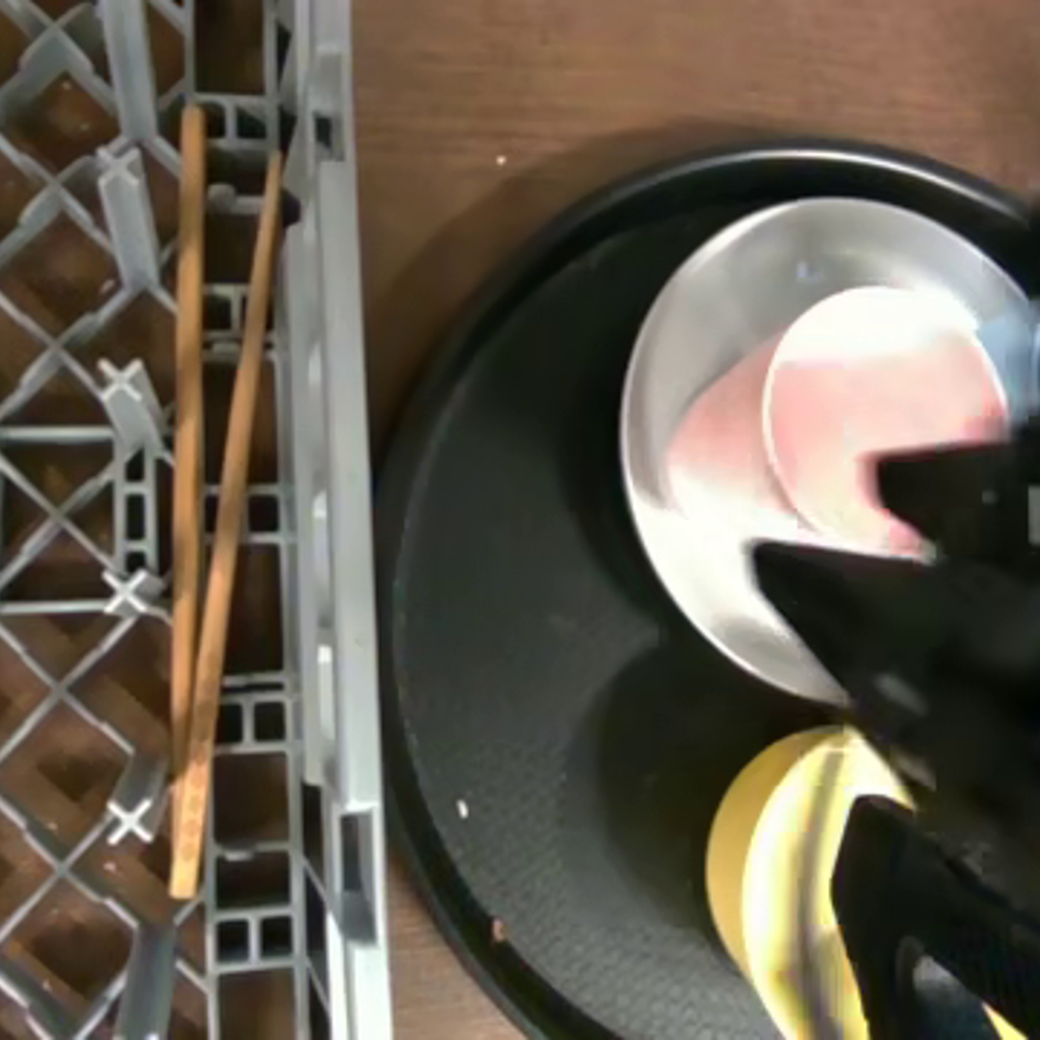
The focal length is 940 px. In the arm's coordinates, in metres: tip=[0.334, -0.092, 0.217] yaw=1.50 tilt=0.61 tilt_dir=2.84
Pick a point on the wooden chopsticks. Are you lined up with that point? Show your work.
Wooden chopsticks: at (232, 478)
Going straight down, the gripper lands at: (273, 709)
Error right in the image ≈ -0.016 m
Error up in the image ≈ 0.074 m
Image right, in the arm's axes = (cos(yaw), sin(yaw)) = (cos(1.50), sin(1.50)) = (0.071, 0.997)
Image up, in the arm's axes = (-sin(yaw), cos(yaw)) = (-0.997, 0.071)
Move = error right × image right + error up × image up = -0.016 × (0.071, 0.997) + 0.074 × (-0.997, 0.071) = (-0.075, -0.011) m
Target = tip + move = (0.334, -0.092) + (-0.075, -0.011) = (0.259, -0.103) m
Length of the move = √((-0.075)² + (-0.011)²) = 0.076 m
Lined up (within 0.02 m)? 0.076 ≥ 0.02, so no
